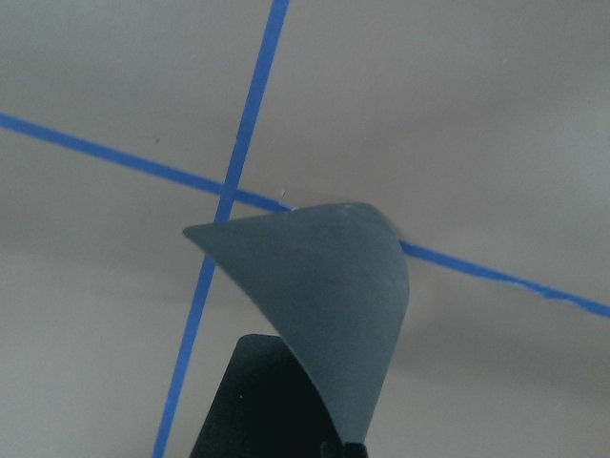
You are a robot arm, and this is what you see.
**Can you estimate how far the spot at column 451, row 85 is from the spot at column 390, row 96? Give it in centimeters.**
The Euclidean distance from the spot at column 390, row 96 to the spot at column 451, row 85 measures 4.0 centimeters.

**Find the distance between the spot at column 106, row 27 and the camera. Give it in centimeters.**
The estimated depth of the spot at column 106, row 27 from the camera is 28.1 centimeters.

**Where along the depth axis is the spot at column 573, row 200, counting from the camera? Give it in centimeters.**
The estimated depth of the spot at column 573, row 200 from the camera is 31.1 centimeters.

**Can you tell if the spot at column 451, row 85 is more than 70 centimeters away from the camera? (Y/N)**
N.

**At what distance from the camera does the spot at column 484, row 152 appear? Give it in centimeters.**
Looking through the camera, the spot at column 484, row 152 is about 30.2 centimeters away.

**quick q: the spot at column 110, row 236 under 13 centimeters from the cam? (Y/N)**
N.

